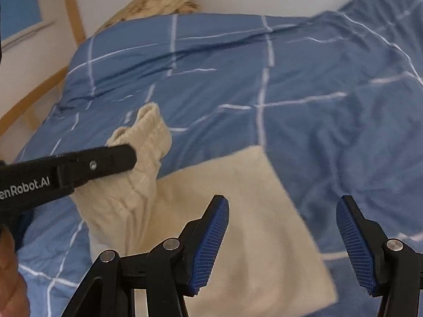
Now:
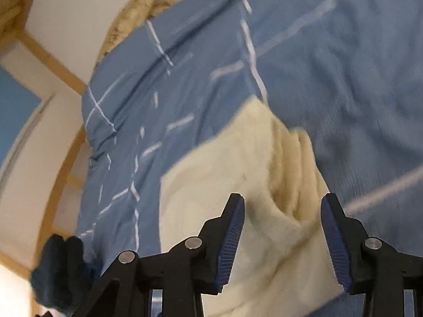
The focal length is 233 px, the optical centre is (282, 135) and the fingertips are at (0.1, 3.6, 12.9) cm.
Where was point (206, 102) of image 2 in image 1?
[205, 126]
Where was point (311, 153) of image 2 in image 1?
[295, 208]
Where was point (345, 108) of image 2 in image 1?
[332, 187]
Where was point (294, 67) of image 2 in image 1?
[295, 134]
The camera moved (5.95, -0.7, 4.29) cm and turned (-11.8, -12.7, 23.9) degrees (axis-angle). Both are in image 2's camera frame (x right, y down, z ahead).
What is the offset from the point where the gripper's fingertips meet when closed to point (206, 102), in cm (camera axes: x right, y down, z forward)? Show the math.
Same point in image 1: (205, 126)
Lens distortion: small
With the camera's turn undone = (205, 126) rotated by (11.8, 12.7, -23.9) degrees = (250, 101)
Disparity in x = 250 - 206 = 44 px
Pixels from centre = 250 - 282 = -32 px
Depth = (focal length * move right - pixels from centre * move ahead) / disparity = (233 * 5.95 - (-32) * 4.29) / 44 = (1386.35 - (-137.28)) / 44 = 1523.63 / 44 = 34.6 cm
Right of the camera: about -11.8 cm
Down from the camera: about -5.2 cm
From the fingertips = (right, down, depth) - fingertips = (-11.8, -5.2, 34.6) - (0.1, 3.6, 12.9) = (-11.9, -8.8, 21.7) cm
Between the fingers? no
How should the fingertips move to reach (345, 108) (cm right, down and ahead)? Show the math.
Same point in image 1: (332, 187)
Lens distortion: small
With the camera's turn undone = (332, 187) rotated by (11.8, 12.7, -23.9) degrees = (395, 104)
Disparity in x = 395 - 345 = 50 px
Pixels from centre = 395 - 282 = 113 px
Depth = (focal length * move right - pixels from centre * move ahead) / disparity = (233 * 5.95 - 113 * 4.29) / 50 = (1386.35 - 484.77) / 50 = 901.58 / 50 = 18.0 cm
Right of the camera: about 5.1 cm
Down from the camera: about -2.2 cm
From the fingertips = (right, down, depth) - fingertips = (5.1, -2.2, 18.0) - (0.1, 3.6, 12.9) = (5.0, -5.8, 5.1) cm
Between the fingers? no
